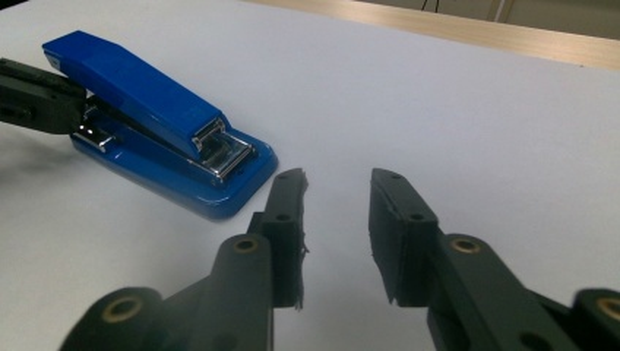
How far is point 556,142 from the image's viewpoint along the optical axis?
0.558 feet

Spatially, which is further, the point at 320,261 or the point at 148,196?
the point at 148,196

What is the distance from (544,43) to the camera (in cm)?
28.3

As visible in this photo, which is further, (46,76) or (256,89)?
(256,89)

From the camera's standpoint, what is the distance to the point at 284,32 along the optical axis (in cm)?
28.7

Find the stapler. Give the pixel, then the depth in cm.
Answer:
(148, 95), 15.0 cm

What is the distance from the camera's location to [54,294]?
133 millimetres

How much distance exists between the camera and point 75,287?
0.442 feet

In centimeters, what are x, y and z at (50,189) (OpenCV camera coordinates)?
(-14.4, 0.8, 17.5)

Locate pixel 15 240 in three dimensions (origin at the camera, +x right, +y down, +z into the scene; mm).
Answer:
(-143, 32, 154)

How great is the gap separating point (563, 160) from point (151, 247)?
20.7cm

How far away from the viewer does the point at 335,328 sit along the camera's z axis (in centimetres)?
11.6

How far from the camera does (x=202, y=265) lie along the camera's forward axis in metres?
0.137

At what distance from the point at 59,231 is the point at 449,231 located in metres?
0.185

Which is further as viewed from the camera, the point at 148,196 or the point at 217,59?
the point at 217,59

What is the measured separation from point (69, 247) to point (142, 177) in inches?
1.78

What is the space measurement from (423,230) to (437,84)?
0.174 m

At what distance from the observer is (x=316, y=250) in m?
0.138
